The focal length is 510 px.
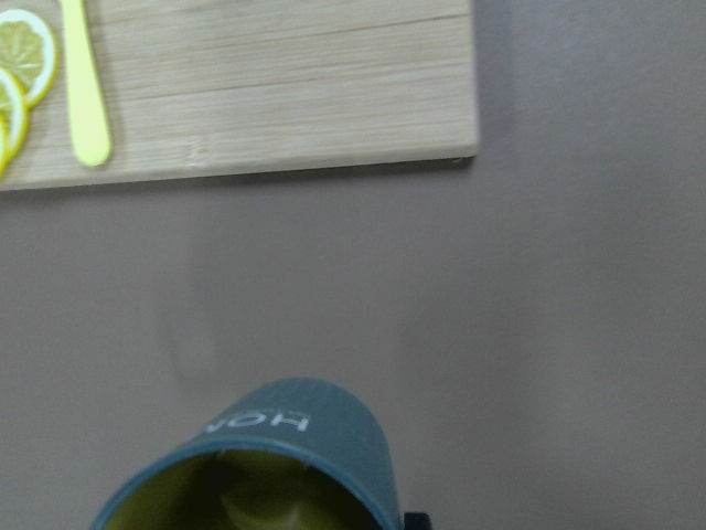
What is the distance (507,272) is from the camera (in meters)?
0.25

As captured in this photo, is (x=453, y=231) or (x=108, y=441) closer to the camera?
(x=453, y=231)

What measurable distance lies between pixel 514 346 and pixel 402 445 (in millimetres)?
76

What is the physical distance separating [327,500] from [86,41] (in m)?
0.26

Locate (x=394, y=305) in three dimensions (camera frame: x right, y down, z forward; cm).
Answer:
(2.1, 2.2, 26.3)

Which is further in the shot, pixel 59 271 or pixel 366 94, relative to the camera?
pixel 59 271

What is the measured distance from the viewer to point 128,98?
27.7 cm

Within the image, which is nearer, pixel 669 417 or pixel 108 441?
pixel 669 417

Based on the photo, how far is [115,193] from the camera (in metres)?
0.30

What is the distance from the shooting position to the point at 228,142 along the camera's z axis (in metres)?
0.27

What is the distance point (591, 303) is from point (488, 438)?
0.272ft

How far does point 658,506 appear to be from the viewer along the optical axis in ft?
0.77

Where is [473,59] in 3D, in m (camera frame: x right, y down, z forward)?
(0.056, -0.096, 0.239)

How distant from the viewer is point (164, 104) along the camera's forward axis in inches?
10.73

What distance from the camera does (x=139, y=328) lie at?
0.29 meters

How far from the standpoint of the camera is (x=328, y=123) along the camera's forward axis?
253 mm

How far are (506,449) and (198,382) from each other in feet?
0.55

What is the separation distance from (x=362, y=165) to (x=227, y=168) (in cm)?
7.1

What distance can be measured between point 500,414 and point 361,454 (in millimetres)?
121

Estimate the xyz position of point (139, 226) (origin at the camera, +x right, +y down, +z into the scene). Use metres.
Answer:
(-0.124, -0.021, 0.295)

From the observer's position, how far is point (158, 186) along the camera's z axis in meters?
0.29
